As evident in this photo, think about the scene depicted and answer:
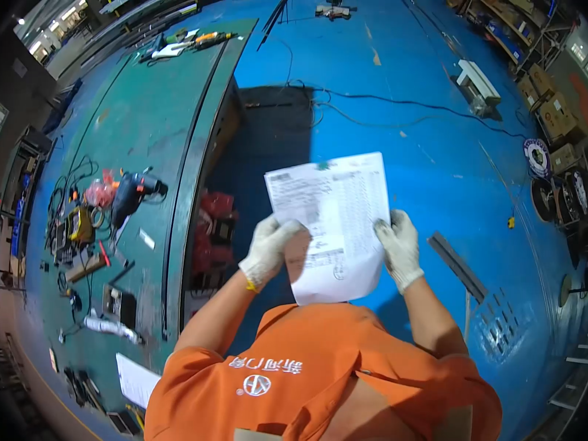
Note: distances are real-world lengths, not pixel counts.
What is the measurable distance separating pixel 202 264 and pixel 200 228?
6.94 inches

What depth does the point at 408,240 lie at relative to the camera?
1.209 feet

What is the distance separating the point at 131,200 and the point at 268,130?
113.0 centimetres

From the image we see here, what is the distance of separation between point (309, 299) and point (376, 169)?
0.30 metres

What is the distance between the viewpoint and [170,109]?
0.76 metres

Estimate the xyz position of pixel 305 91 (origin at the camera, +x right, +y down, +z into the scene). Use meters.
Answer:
(0.090, -1.016, 1.573)

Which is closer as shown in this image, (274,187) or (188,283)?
(274,187)

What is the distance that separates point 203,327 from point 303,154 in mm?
1362

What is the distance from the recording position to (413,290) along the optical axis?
36.1 centimetres

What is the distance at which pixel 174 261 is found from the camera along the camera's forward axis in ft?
2.03

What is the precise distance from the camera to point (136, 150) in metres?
0.74

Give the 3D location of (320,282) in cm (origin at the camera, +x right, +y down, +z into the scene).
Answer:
(5.2, 12.3, 43.4)

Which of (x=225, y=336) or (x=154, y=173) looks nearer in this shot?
(x=225, y=336)

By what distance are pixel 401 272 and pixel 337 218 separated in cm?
15.7

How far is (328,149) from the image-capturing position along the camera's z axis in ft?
4.85

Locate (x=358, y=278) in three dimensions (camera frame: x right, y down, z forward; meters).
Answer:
(0.130, 0.118, 0.432)

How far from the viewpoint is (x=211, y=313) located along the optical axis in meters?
0.35

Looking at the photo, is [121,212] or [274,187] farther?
[121,212]

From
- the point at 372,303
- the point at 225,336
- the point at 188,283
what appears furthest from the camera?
the point at 372,303

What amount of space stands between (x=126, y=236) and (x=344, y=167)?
2.462 ft

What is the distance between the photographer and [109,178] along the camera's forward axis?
607 millimetres

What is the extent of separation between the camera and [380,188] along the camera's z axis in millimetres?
389

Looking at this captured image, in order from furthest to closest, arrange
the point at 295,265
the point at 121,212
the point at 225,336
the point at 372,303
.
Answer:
1. the point at 372,303
2. the point at 121,212
3. the point at 295,265
4. the point at 225,336
